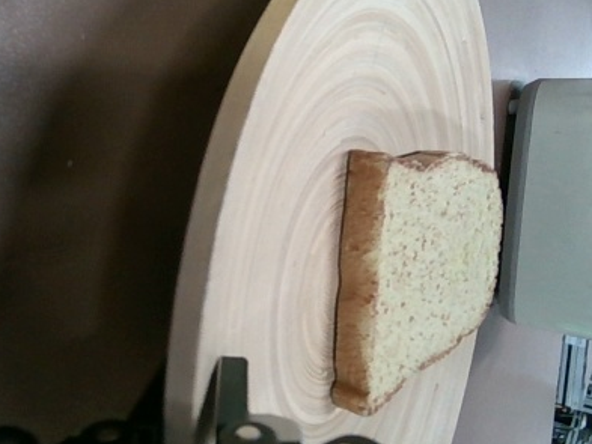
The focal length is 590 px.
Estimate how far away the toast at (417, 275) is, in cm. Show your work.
Actual size ~ 11.1 cm
Edge pixels: (411, 378), (426, 150)
Size in pixels = sqrt((426 - 411)**2 + (378 - 150)**2) = 228 px
Distance from the camera = focal length * actual size / size in pixels = 590 * 11.1 / 228 = 28.7 cm
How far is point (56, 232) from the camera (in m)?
0.153
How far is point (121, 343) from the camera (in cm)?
17.6
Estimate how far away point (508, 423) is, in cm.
73.6
